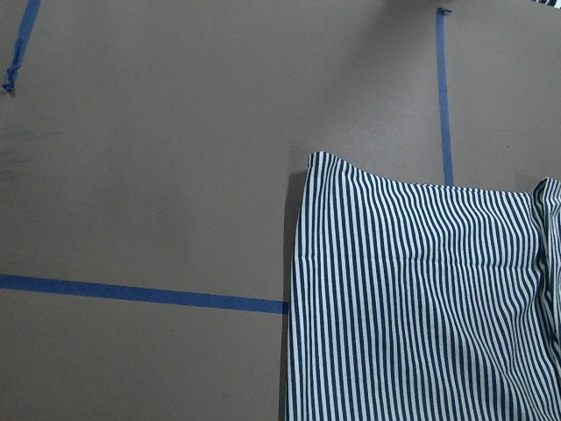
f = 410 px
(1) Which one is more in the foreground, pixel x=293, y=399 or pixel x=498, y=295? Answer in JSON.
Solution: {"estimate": "pixel x=293, y=399"}
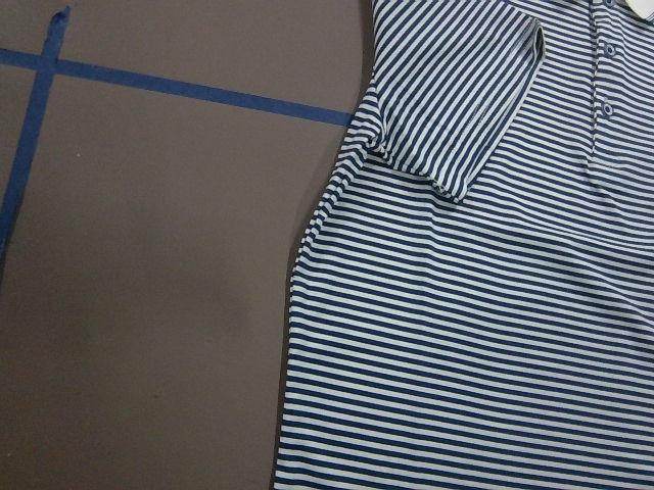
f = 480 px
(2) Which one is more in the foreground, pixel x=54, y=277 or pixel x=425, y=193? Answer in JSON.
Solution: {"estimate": "pixel x=54, y=277"}
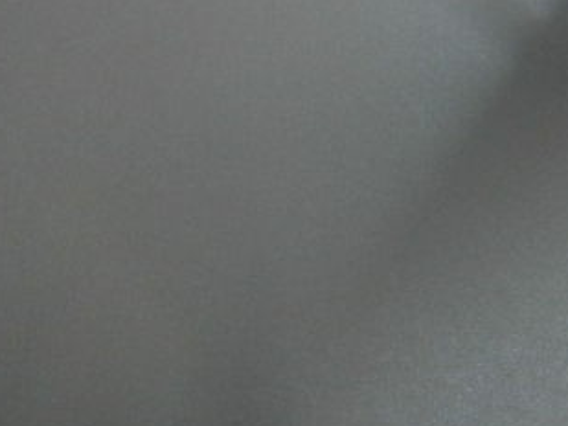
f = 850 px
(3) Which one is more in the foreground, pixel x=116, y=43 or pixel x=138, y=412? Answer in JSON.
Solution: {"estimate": "pixel x=138, y=412"}
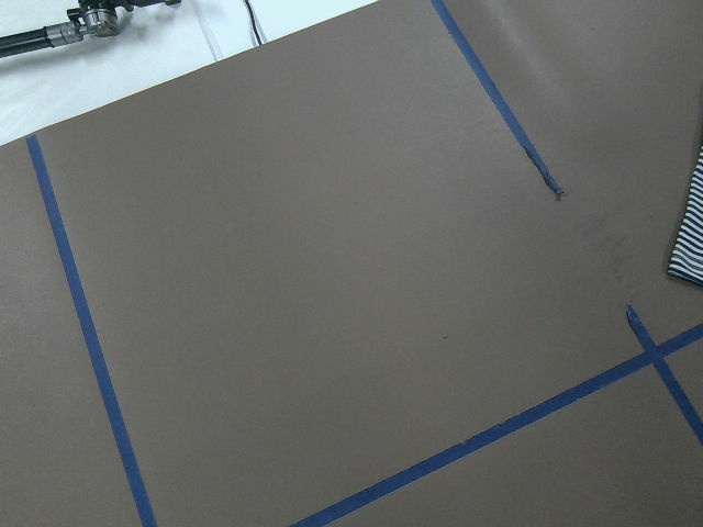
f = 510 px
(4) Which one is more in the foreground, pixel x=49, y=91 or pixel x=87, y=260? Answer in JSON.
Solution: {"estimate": "pixel x=87, y=260"}
